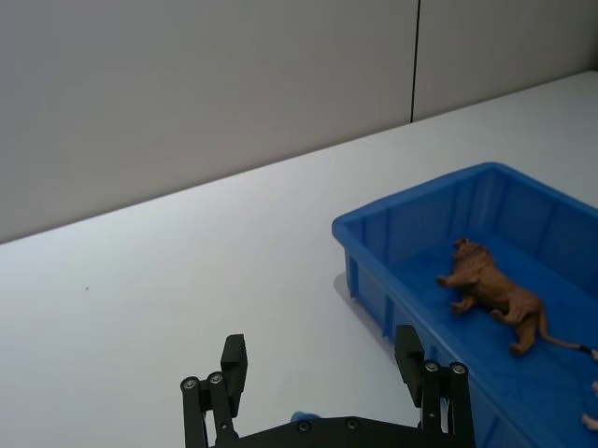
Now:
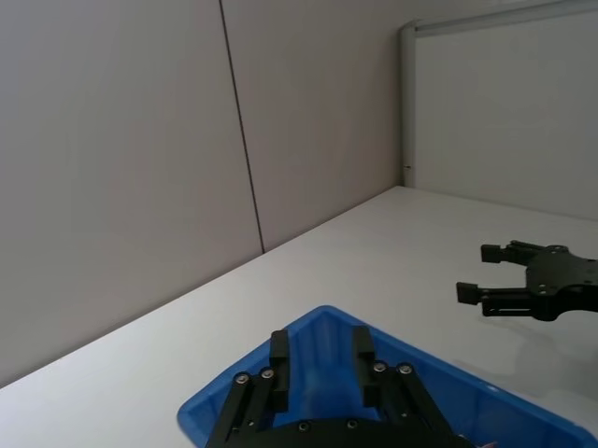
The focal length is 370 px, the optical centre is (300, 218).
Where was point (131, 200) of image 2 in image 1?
[294, 33]
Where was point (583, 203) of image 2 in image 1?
out of view
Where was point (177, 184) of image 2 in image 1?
[340, 23]
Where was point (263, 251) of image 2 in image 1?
[411, 119]
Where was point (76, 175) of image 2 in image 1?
out of view
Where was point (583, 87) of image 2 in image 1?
out of view
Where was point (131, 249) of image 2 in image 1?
[287, 88]
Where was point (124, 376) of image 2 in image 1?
[272, 202]
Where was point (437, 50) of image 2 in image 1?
out of view
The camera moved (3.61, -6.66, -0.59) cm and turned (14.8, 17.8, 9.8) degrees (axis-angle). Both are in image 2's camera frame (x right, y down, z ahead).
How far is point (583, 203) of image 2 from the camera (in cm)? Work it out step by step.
Same point in image 1: out of view, so can't triangulate
Depth ≈ 63.5 cm
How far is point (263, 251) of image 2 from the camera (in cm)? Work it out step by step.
Same point in image 1: (411, 119)
Lens distortion: small
With the camera's turn undone = (411, 119) rotated by (-14.8, -17.8, -9.8) degrees = (282, 212)
Shift in y = 212 - 251 = -39 px
Pixels from centre = 212 - 218 = -6 px
Depth = (focal length · move down - pixels from centre · move ahead) / shift = (370 · (-6.66) - (-6) · (-0.59)) / (-39) = (-2464.2 - 3.54) / (-39) = -2467.74 / (-39) = 63.3 cm
